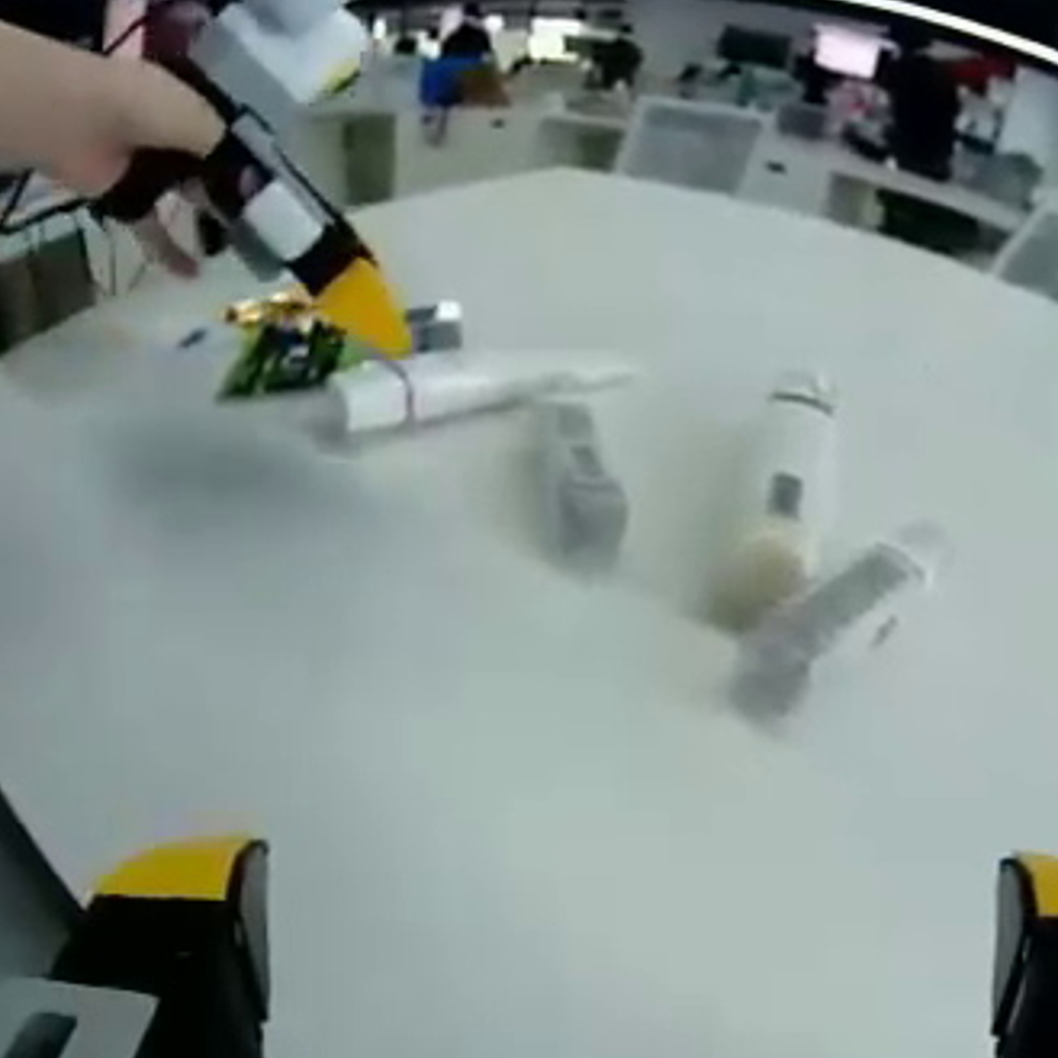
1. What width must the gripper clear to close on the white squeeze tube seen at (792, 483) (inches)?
around 1.5 in
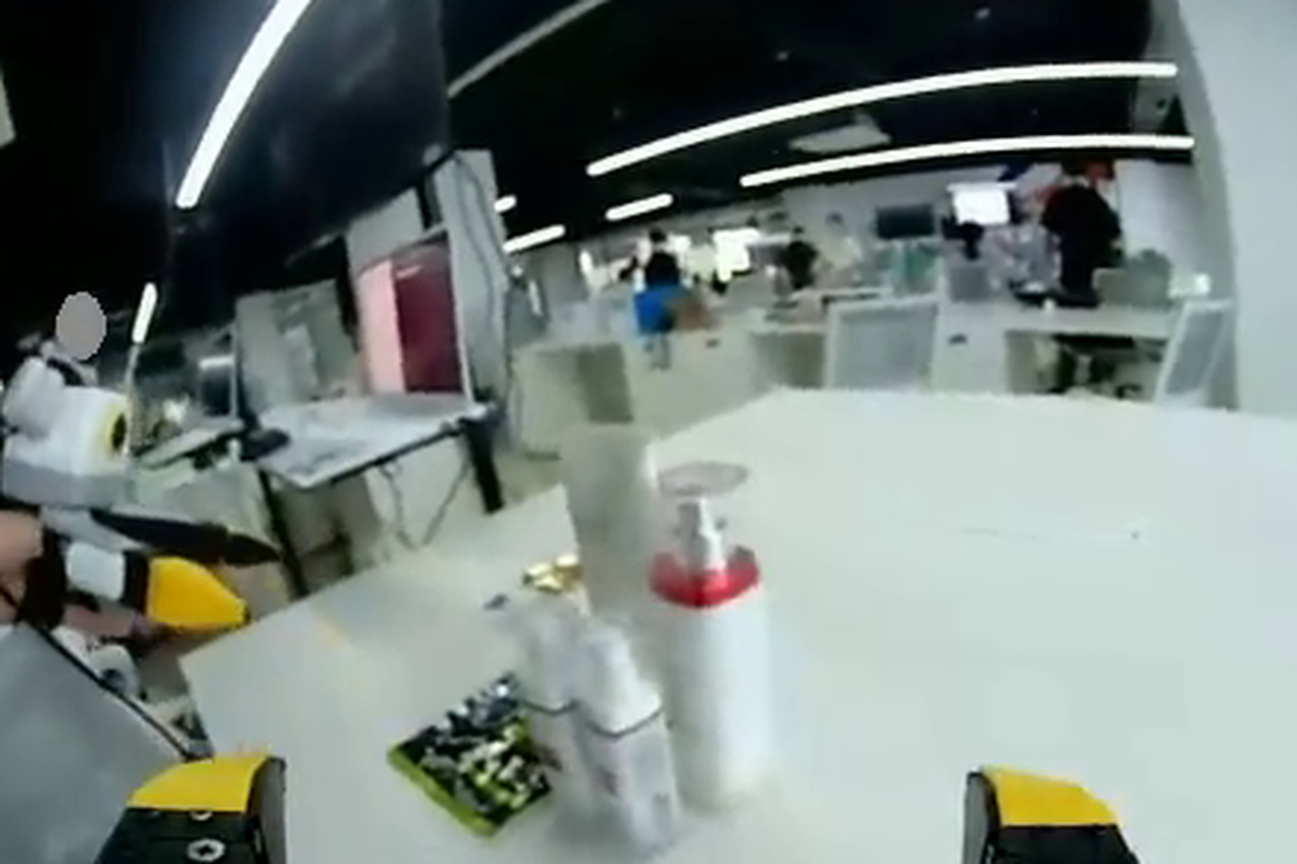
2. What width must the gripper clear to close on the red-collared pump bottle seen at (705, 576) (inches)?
around 1.8 in
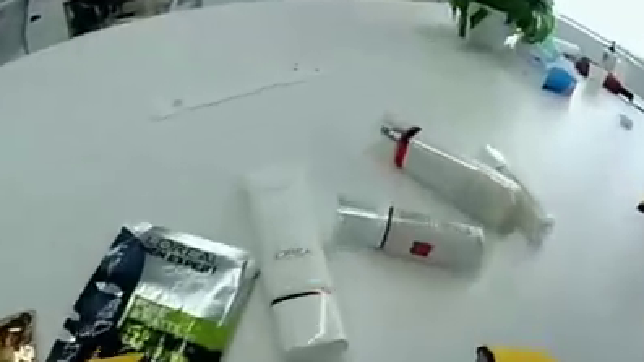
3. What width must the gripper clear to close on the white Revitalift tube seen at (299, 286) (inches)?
around 1.6 in
